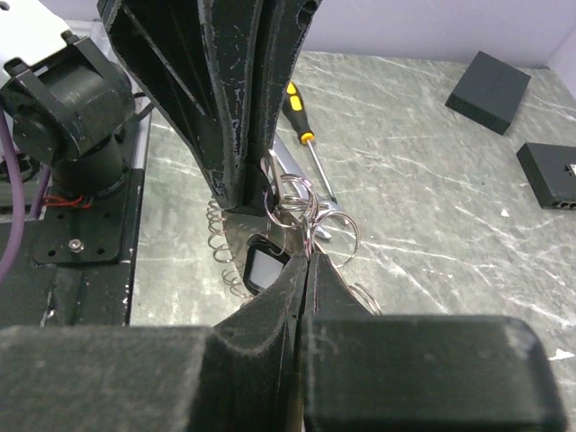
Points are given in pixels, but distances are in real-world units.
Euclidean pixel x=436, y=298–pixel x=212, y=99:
339mm.
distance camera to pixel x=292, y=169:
467mm.
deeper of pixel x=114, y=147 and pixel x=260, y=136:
Pixel x=114, y=147.
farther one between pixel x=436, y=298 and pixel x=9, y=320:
Pixel x=436, y=298.
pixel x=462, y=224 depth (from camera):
456mm.
